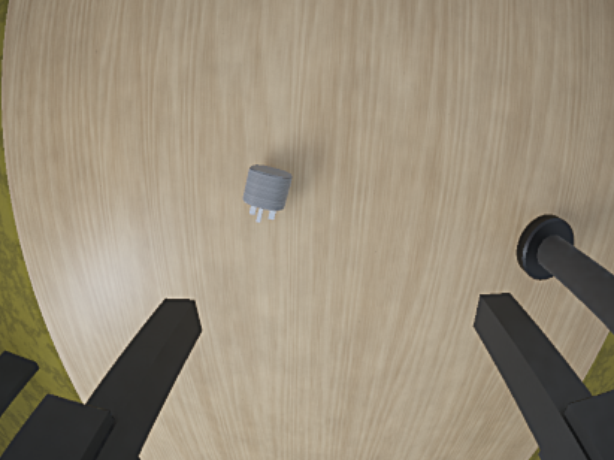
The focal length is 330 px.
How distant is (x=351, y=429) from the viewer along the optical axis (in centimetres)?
50.2

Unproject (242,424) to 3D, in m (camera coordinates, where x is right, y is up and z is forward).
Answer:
(-0.120, -0.343, 0.514)

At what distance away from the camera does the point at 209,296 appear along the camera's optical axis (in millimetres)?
423

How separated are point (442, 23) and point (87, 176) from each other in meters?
0.470

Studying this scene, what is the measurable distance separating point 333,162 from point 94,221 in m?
0.330

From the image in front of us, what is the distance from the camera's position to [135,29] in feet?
1.022

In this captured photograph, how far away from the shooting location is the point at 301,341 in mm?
438

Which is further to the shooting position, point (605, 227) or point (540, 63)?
point (605, 227)

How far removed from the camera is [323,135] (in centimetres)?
34.6

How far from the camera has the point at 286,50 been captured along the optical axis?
317mm

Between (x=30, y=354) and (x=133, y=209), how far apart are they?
2.033 metres

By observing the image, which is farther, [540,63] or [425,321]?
[425,321]

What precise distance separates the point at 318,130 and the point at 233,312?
257mm

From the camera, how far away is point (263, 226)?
1.263 ft

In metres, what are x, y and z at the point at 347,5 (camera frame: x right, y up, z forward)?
(0.038, 0.239, 0.296)

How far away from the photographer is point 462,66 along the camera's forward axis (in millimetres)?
307
